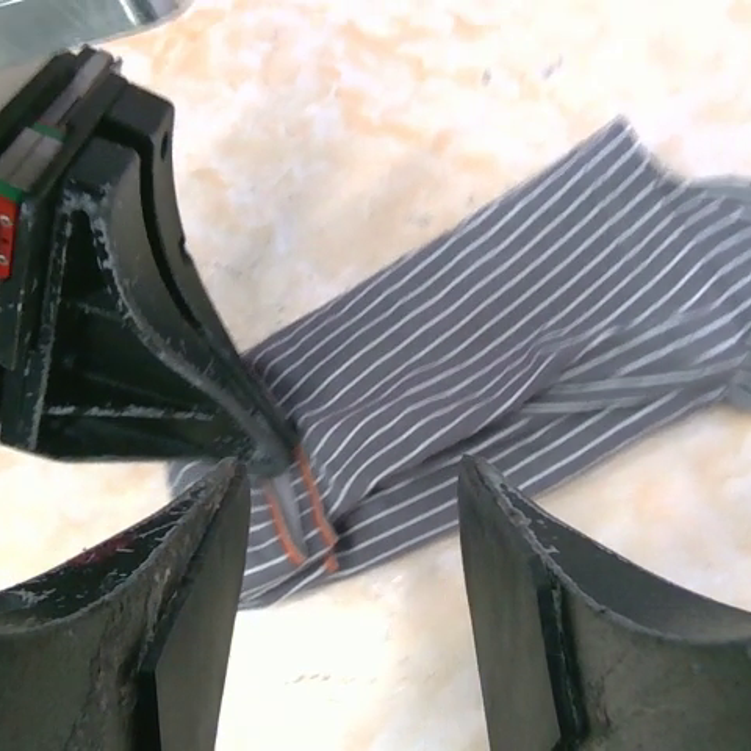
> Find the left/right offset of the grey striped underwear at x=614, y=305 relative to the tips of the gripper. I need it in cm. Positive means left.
-8.2
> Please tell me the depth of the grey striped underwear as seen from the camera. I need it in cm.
21.9
